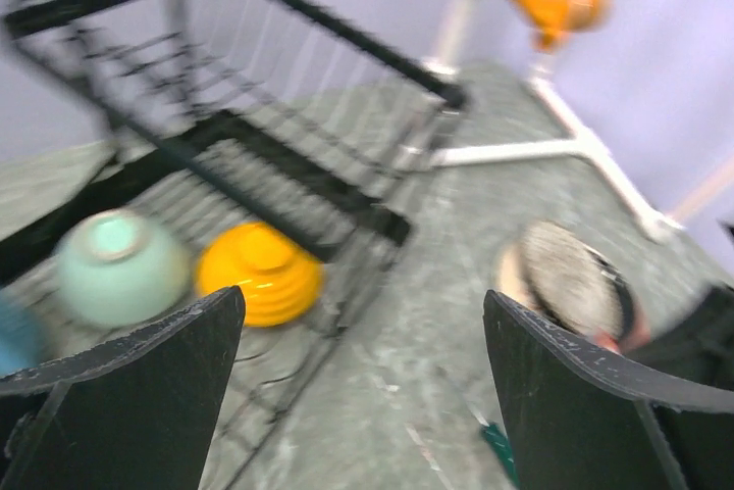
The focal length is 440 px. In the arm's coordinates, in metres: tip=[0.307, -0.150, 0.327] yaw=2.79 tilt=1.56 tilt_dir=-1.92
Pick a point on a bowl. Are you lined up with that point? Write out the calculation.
Bowl: at (124, 264)
Where the gripper would land if lowered vertically: (292, 482)
Gap right in the picture: about -0.171 m
Gap up in the picture: about 0.143 m
Picture right, in the arm's axes = (cos(yaw), sin(yaw)) = (cos(2.79), sin(2.79)) = (-0.939, 0.344)
Picture up, in the arm's axes = (-sin(yaw), cos(yaw)) = (-0.344, -0.939)
Move = gap right * picture right + gap up * picture up = -0.171 * (-0.939, 0.344) + 0.143 * (-0.344, -0.939) = (0.111, -0.193) m
Goal = tip + move = (0.307, -0.150) + (0.111, -0.193) = (0.418, -0.343) m
Length of the move = sqrt(0.111^2 + (-0.193)^2) = 0.223 m
Lined up (within 0.02 m)? 0.223 >= 0.02, so no
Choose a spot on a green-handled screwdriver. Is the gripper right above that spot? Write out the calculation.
Green-handled screwdriver: at (493, 436)
Where the gripper would land if lowered vertically: (292, 482)
Gap right in the picture: about 0.193 m
Gap up in the picture: about 0.049 m
Picture right, in the arm's axes = (cos(yaw), sin(yaw)) = (cos(2.79), sin(2.79)) = (-0.939, 0.344)
Picture up, in the arm's axes = (-sin(yaw), cos(yaw)) = (-0.344, -0.939)
Move = gap right * picture right + gap up * picture up = 0.193 * (-0.939, 0.344) + 0.049 * (-0.344, -0.939) = (-0.198, 0.020) m
Goal = tip + move = (0.307, -0.150) + (-0.198, 0.020) = (0.109, -0.130) m
Length of the move = sqrt((-0.198)^2 + 0.020^2) = 0.199 m
Lined up (within 0.02 m)? 0.199 >= 0.02, so no
